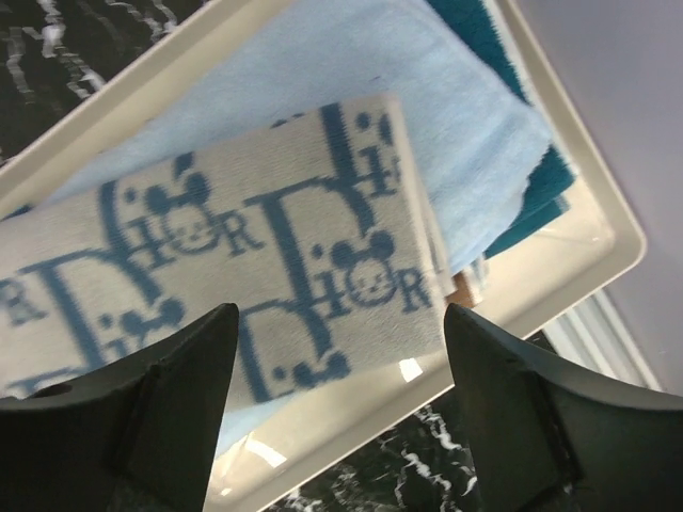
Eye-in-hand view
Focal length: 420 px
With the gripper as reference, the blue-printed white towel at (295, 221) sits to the left.
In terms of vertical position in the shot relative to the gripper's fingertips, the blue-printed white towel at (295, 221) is further up.
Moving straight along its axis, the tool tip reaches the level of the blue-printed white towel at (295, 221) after 6 centimeters.
